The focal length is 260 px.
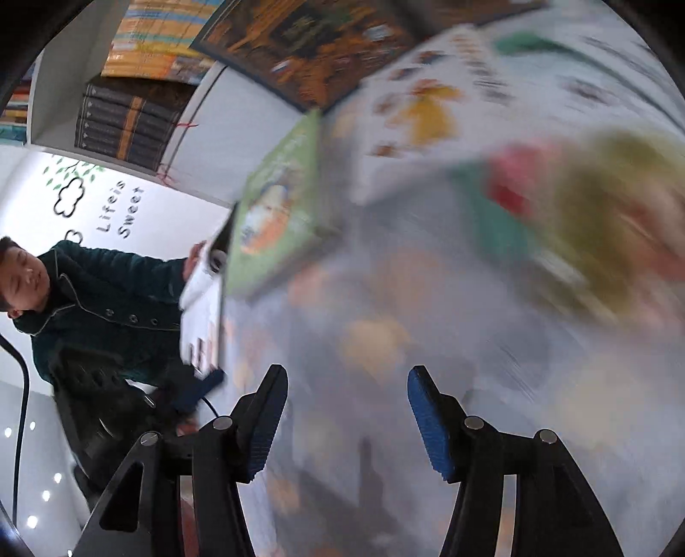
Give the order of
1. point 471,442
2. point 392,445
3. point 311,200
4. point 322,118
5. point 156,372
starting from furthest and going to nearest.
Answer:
point 156,372 → point 322,118 → point 311,200 → point 392,445 → point 471,442

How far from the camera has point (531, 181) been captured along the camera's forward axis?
11.0 centimetres

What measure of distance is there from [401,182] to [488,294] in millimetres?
109

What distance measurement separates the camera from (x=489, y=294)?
12.8 centimetres

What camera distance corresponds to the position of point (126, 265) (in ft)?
1.799

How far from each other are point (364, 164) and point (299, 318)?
0.152 meters

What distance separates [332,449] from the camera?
0.183 metres

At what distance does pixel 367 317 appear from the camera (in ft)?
0.604

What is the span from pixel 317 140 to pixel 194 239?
155.2 cm

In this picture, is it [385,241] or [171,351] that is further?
[171,351]

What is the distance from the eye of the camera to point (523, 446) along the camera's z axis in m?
0.062

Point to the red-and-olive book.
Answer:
(600, 223)

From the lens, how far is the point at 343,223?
0.719 ft

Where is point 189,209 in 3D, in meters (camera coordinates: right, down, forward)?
(-1.036, -0.617, 1.470)

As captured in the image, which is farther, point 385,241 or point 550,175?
point 385,241

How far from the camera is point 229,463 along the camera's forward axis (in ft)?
0.202

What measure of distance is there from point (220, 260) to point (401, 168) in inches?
13.51

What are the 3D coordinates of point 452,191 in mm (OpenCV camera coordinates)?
(70, -72, 152)
